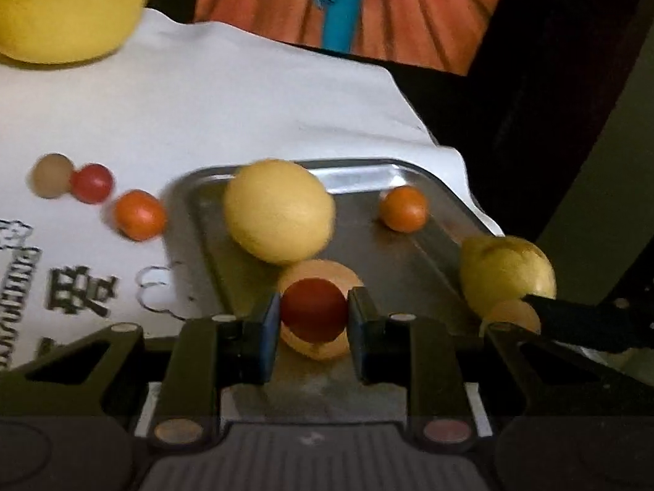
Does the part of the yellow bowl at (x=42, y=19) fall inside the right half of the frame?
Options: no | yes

no

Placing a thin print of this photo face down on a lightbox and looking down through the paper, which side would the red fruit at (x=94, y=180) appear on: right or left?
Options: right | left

right

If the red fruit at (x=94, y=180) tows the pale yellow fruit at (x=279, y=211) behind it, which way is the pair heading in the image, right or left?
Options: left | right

left

